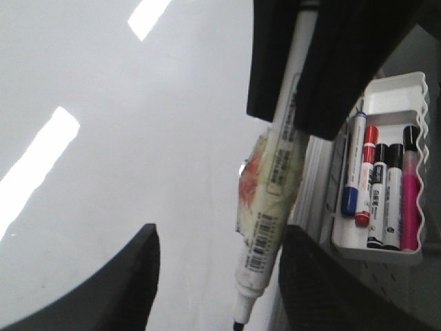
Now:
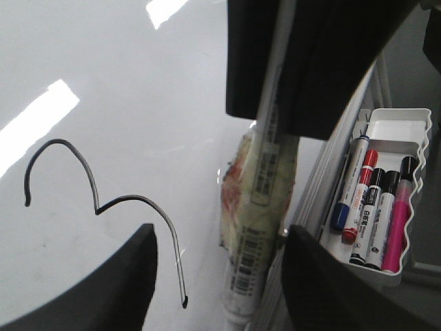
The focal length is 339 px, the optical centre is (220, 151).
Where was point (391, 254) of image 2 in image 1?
[407, 232]
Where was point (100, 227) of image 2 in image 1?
[99, 258]
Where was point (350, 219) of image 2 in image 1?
[360, 202]
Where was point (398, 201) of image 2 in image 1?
[406, 175]
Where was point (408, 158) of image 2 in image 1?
[409, 127]
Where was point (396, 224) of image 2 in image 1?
[408, 199]
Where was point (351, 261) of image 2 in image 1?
[368, 245]
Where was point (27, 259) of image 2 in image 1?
[30, 303]
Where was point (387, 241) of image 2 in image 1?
[401, 218]
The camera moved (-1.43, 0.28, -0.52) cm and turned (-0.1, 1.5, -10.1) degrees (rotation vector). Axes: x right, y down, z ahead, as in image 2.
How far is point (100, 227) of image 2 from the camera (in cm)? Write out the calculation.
In image 1: (99, 258)
Lens distortion: small
With the camera's turn undone = (99, 258) rotated by (0.1, -1.5, 10.1) degrees = (72, 235)
Disparity in x = 72 - 100 = -28 px
Pixels from centre = 72 - 220 = -148 px
Depth = (focal length * move right - pixels from centre * move ahead) / disparity = (339 * (-1.43) - (-148) * (-0.52)) / (-28) = (-484.77 - 76.96) / (-28) = -561.73 / (-28) = 20.1 cm
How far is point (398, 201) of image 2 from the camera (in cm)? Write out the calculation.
In image 1: (406, 175)
Lens distortion: small
With the camera's turn undone = (406, 175) rotated by (0.1, -1.5, 10.1) degrees = (388, 205)
Disparity in x = 388 - 398 = -10 px
Pixels from centre = 388 - 220 = 168 px
Depth = (focal length * move right - pixels from centre * move ahead) / disparity = (339 * (-1.43) - 168 * (-0.52)) / (-10) = (-484.77 - (-87.36)) / (-10) = -397.41 / (-10) = 39.7 cm
